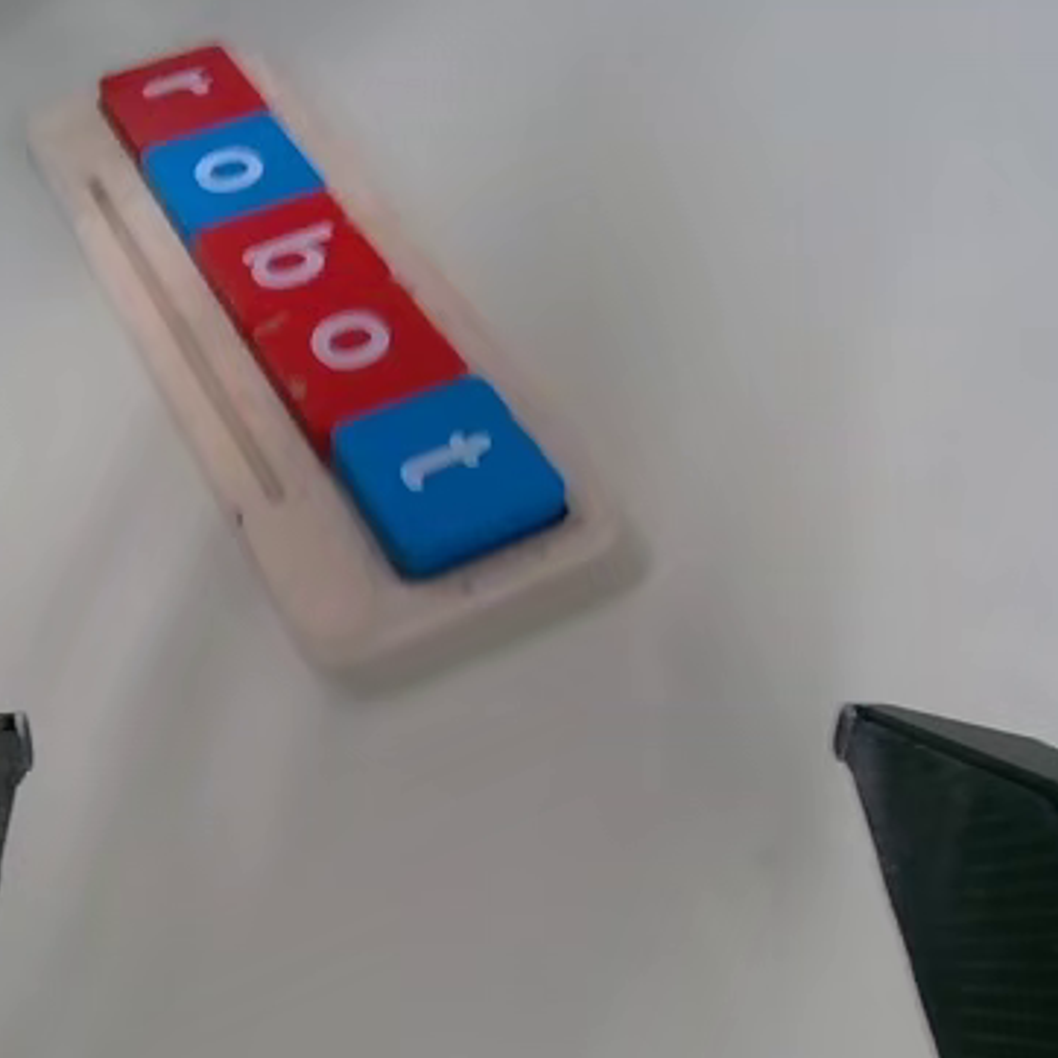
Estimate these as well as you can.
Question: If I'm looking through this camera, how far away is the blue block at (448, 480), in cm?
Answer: ~19.8 centimeters.

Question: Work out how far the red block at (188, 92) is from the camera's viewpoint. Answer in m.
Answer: ~0.260 meters.

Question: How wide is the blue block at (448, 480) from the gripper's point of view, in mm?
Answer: ~32 millimeters.

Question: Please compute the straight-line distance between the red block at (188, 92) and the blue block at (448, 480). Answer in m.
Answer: ~0.128 meters.

